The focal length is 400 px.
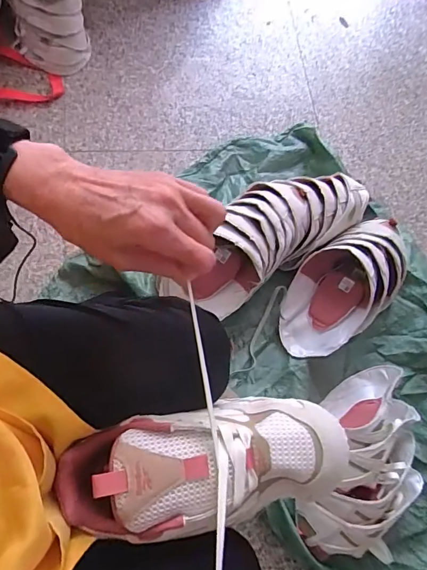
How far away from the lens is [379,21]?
984 millimetres

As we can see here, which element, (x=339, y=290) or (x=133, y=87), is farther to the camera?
(x=133, y=87)

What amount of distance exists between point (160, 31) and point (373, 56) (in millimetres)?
508

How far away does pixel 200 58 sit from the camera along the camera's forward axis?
0.903 metres

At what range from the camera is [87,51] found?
0.868 meters

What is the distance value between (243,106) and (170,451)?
79.3cm

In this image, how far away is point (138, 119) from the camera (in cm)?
85.7

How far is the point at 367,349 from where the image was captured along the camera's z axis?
755 mm

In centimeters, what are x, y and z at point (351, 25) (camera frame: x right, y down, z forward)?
(34.1, -63.9, 98.5)

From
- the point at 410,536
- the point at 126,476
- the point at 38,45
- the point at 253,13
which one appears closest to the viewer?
the point at 126,476

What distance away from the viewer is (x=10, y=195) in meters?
0.261

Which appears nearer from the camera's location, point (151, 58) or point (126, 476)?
point (126, 476)

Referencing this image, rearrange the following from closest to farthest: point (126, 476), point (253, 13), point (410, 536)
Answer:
point (126, 476) → point (410, 536) → point (253, 13)

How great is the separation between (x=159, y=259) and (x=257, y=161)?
591 millimetres

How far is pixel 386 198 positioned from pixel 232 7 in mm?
586

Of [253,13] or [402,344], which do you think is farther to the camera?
[253,13]

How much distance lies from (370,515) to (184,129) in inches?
30.76

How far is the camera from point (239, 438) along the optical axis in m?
0.318

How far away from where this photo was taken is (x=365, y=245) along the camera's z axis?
0.700 metres

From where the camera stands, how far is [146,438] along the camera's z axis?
30.9cm

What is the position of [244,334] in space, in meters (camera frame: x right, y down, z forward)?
(0.057, 0.091, 0.731)

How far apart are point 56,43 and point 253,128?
0.440m

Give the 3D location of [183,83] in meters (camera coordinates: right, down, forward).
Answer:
(-0.066, -0.443, 0.881)
